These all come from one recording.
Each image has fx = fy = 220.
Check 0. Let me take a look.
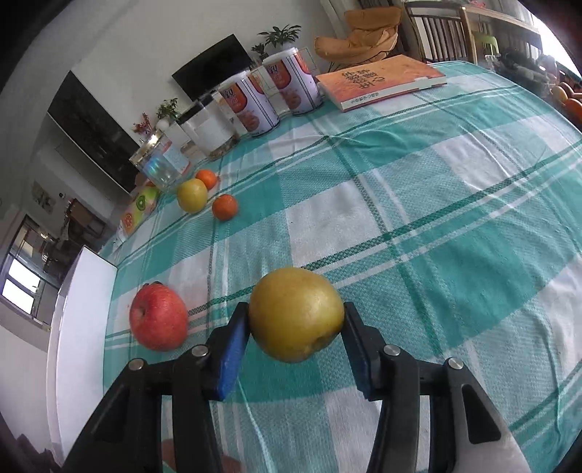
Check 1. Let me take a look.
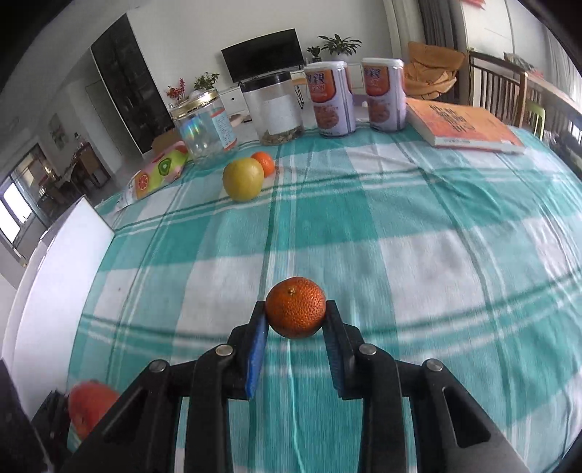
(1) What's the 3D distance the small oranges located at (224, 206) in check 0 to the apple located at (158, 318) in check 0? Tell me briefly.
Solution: Approximately 14 cm.
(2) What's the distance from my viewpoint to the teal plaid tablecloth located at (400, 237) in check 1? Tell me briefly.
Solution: Somewhere near 17 cm.
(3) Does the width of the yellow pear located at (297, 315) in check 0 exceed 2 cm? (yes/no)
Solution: Yes
